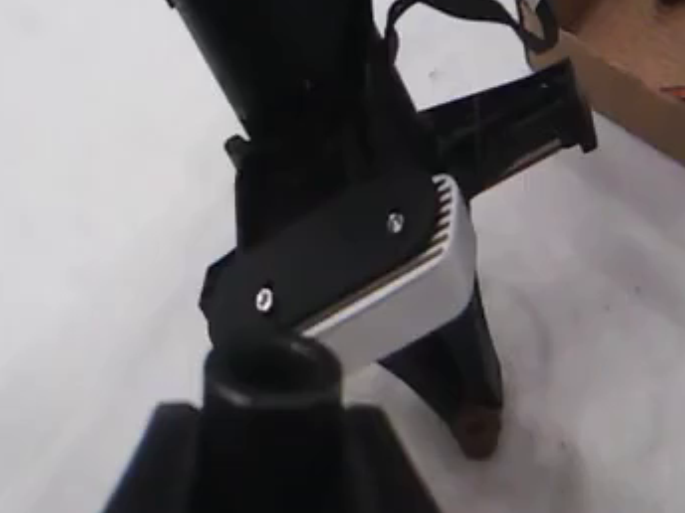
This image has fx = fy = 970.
Prompt: the spot at 510,472 further than 71 cm from cam
Return a boolean.
Response: false

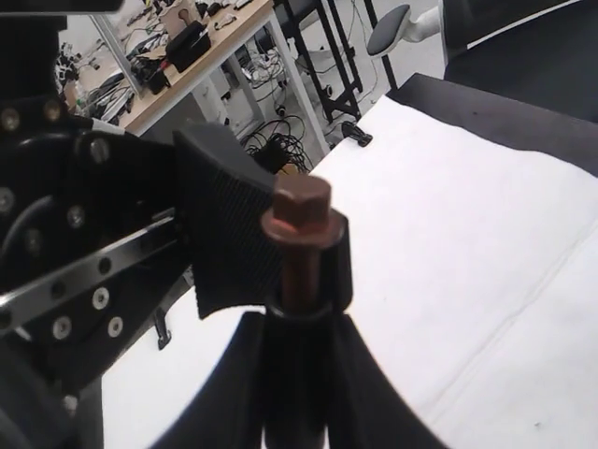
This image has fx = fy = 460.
Prompt: the spot at 319,366 further than 7 cm from cam
Return a boolean.
Response: true

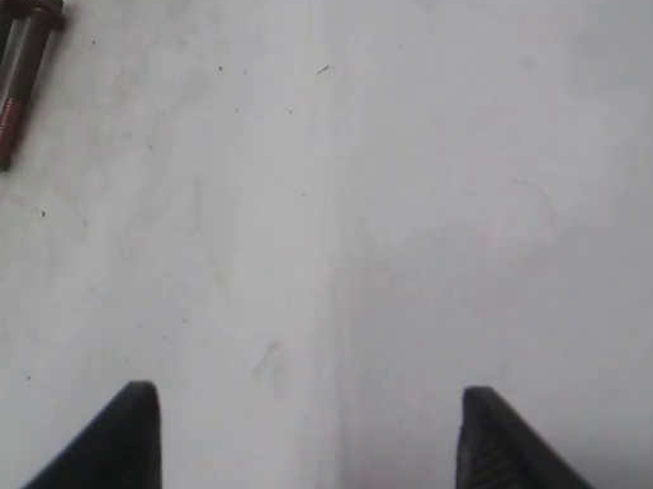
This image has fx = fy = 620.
Prompt: the spot at 107,327 further than 43 cm from cam
Return a boolean.
Response: false

